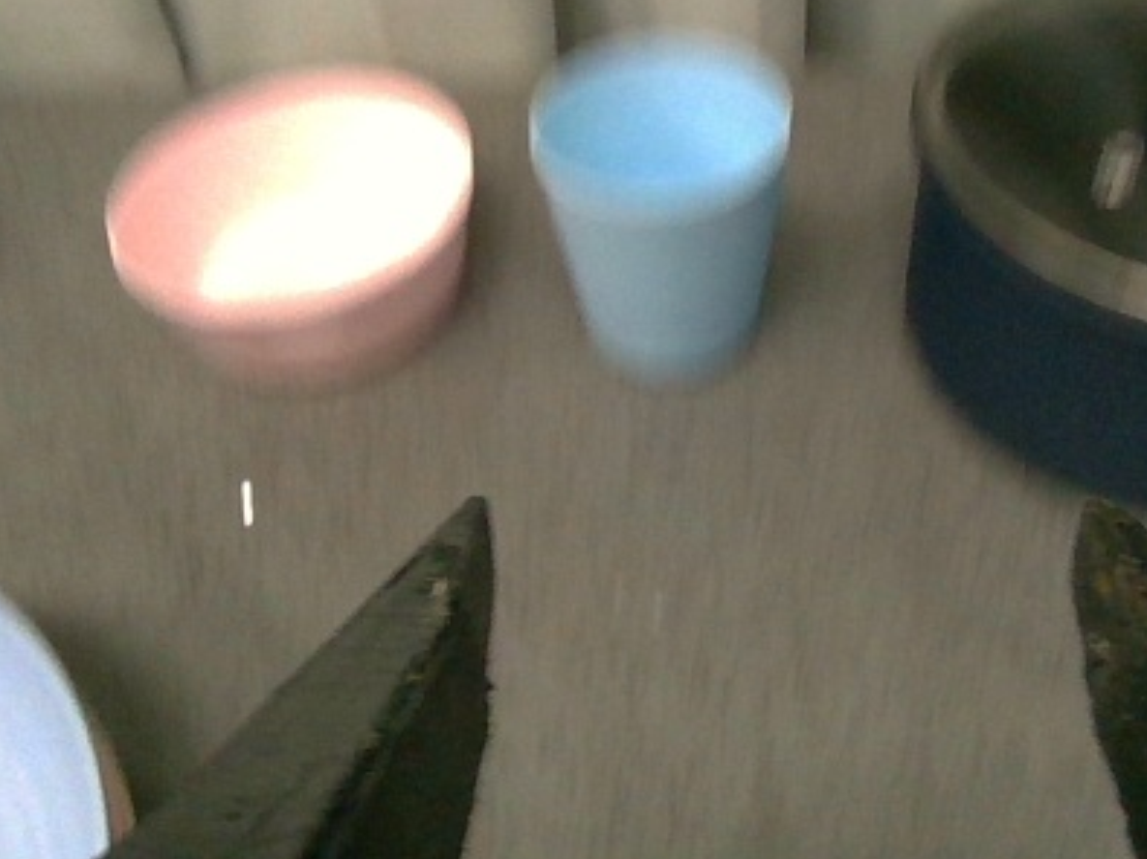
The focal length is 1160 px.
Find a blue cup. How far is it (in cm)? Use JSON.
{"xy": [657, 126], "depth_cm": 38.4}
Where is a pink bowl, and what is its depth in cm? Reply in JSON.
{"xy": [291, 219], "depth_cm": 43.7}
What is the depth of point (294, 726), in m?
0.072
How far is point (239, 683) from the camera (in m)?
0.308
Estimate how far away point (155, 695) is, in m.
0.307
